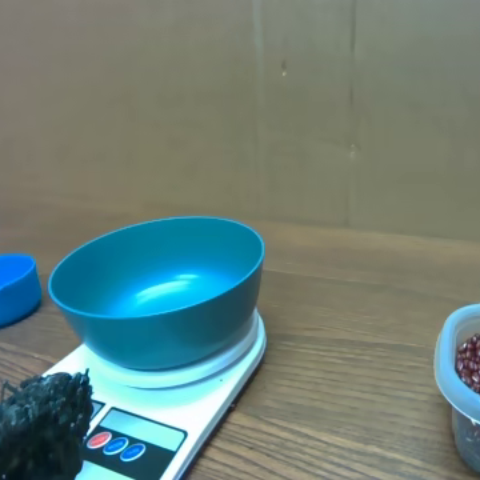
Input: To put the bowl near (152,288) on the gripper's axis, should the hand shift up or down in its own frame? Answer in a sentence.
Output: It's down.
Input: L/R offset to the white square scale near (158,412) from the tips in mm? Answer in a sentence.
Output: It's 106 mm to the left.
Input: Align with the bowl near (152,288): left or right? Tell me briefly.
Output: Should be left.
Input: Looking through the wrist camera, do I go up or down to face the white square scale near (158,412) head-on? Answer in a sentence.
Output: I'd say down.
